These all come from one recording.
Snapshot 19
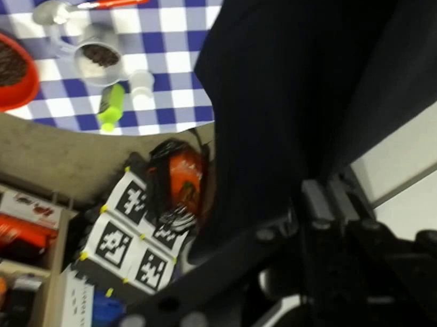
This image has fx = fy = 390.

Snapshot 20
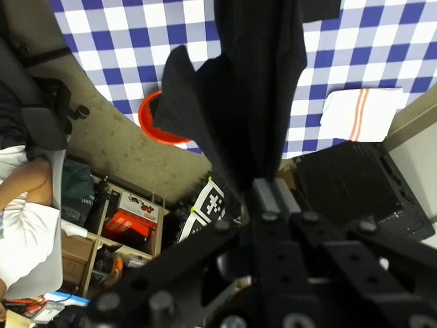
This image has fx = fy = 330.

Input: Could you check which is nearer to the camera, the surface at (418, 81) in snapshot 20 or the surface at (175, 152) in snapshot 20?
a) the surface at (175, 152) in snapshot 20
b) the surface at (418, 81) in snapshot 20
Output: b
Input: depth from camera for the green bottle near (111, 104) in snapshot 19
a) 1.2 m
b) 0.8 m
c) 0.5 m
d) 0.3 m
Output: b
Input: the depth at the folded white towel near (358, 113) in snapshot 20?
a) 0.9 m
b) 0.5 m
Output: a
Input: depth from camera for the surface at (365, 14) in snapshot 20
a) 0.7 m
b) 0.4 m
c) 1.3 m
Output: a
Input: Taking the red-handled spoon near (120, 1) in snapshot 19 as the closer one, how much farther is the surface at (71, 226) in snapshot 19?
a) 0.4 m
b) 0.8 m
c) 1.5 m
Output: c
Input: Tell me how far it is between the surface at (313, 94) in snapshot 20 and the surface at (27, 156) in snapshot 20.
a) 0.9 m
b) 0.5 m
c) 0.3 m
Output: a
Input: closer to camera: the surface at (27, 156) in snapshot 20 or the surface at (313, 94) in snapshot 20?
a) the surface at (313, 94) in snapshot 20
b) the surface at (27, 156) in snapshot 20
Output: a
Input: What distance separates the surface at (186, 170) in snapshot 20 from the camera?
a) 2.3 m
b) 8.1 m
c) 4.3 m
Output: a
